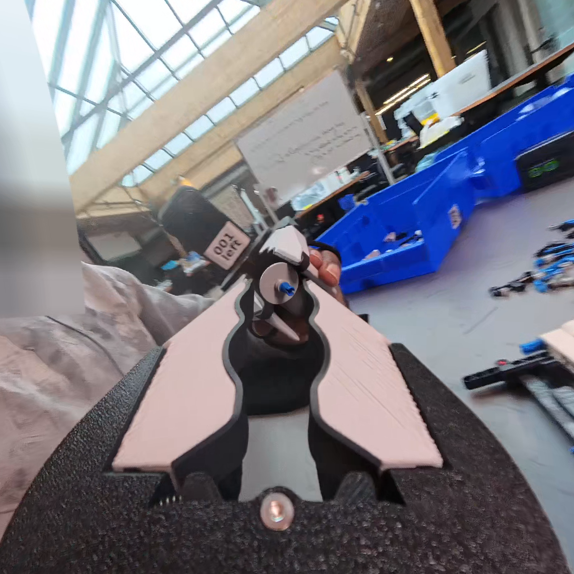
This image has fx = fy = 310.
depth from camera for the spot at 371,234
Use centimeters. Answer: That's 69.6 centimeters.
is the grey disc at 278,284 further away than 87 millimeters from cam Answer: yep
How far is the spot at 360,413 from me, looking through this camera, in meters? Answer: Roughly 0.071 meters.
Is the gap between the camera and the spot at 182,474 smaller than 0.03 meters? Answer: nope
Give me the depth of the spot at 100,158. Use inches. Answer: Its depth is about 201.4 inches.
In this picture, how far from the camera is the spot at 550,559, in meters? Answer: It's roughly 0.047 meters from the lens.
